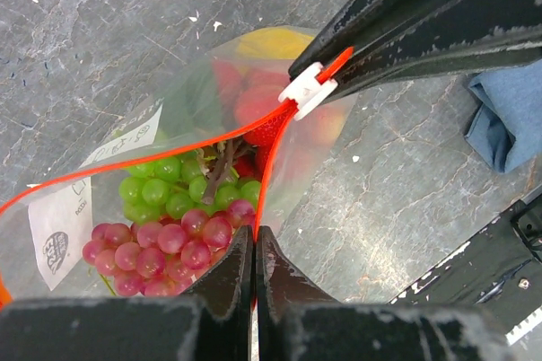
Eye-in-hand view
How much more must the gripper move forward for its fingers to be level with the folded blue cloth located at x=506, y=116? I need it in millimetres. 185
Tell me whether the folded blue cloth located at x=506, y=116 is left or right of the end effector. right
